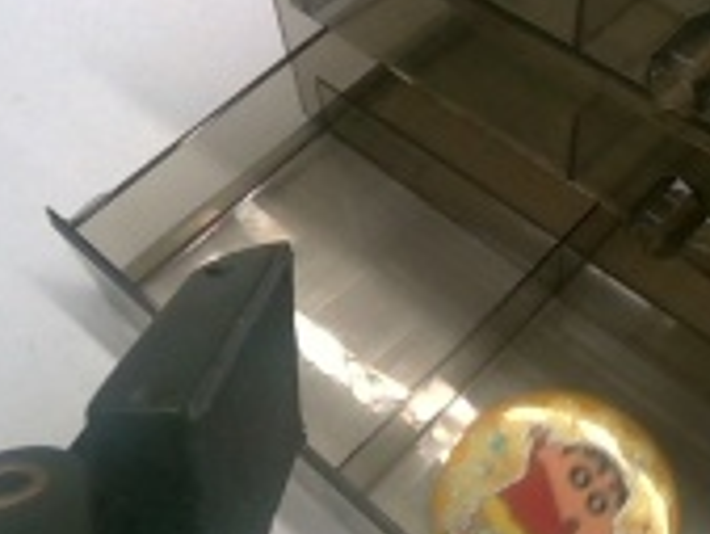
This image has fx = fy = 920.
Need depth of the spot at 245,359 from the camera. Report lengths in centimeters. Depth: 7.9 centimetres.
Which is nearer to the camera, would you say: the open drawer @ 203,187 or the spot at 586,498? The spot at 586,498 is closer.
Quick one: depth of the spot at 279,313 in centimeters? Its depth is about 9.1 centimetres.
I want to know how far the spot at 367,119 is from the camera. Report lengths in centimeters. The camera is 22.2 centimetres from the spot at 367,119.
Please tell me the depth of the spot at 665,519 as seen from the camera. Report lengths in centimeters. About 15.5 centimetres.
